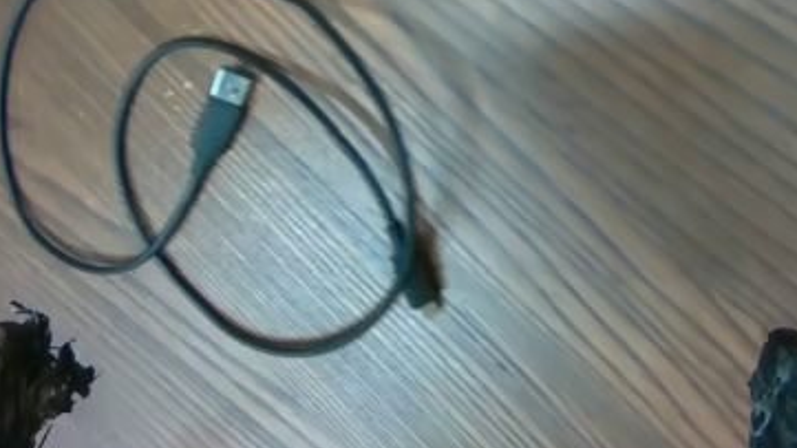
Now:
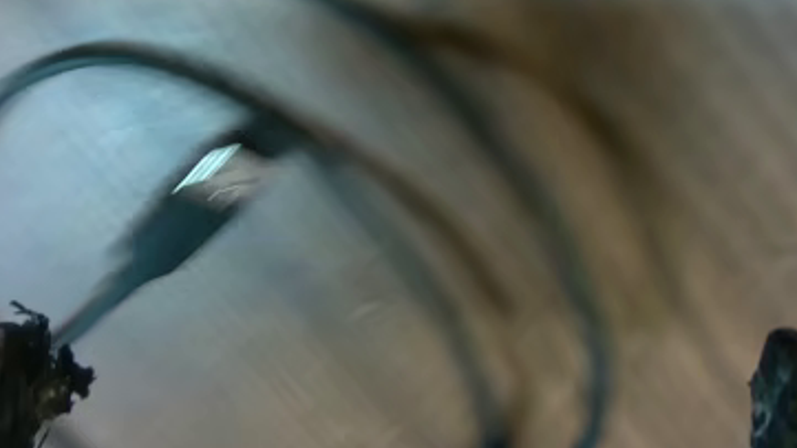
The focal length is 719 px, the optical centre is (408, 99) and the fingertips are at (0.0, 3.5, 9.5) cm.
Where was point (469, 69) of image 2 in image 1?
[330, 6]
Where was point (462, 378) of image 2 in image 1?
[372, 189]
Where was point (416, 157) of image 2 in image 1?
[316, 61]
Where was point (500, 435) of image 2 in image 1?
[404, 227]
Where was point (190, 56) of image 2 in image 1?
[209, 36]
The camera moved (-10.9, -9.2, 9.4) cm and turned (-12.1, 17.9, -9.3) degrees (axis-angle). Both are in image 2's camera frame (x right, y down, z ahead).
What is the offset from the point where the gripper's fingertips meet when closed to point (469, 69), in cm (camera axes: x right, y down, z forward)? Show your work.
Match in image 1: (330, 6)
Lens distortion: small
Without the rotation = (330, 6) rotated by (12.1, -17.9, 9.3) degrees = (108, -205)
Shift in x = 108 − 469 = -361 px
Pixels from centre = 108 − 408 = -300 px
Depth = (focal length × move right − pixels from centre × move ahead) / shift = (719 × (-10.9) − (-300) × 9.4) / (-361) = (-7837.1 − (-2820)) / (-361) = -5017.1 / (-361) = 13.9 cm
Right of the camera = (x − centre x) × depth / focal length = (469 − 408) × 13.9 / 719 = 1.2 cm
Down from the camera = (y − centre y) × depth / focal length = (69 − 99) × 13.9 / 719 = -0.6 cm
From the fingertips = (right, down, depth) − fingertips = (1.2, -0.6, 13.9) − (0.0, 3.5, 9.5) = (1.2, -4.1, 4.4) cm
Is that point where the fingertips would close? no
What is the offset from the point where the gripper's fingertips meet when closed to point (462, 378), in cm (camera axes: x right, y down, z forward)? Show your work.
Match in image 1: (372, 189)
Lens distortion: small
Without the rotation = (372, 189) rotated by (12.1, -17.9, 9.3) degrees = (133, 10)
Shift in y = 10 − 378 = -368 px
Pixels from centre = 10 − 99 = -89 px
Depth = (focal length × move down − pixels from centre × move ahead) / shift = (719 × (-9.2) − (-89) × 9.4) / (-368) = (-6614.8 − (-836.6)) / (-368) = -5778.2 / (-368) = 15.7 cm
Right of the camera = (x − centre x) × depth / focal length = (462 − 408) × 15.7 / 719 = 1.2 cm
Down from the camera = (y − centre y) × depth / focal length = (378 − 99) × 15.7 / 719 = 6.1 cm
From the fingertips = (right, down, depth) − fingertips = (1.2, 6.1, 15.7) − (0.0, 3.5, 9.5) = (1.2, 2.6, 6.2) cm
Is that point where the fingertips would close? no
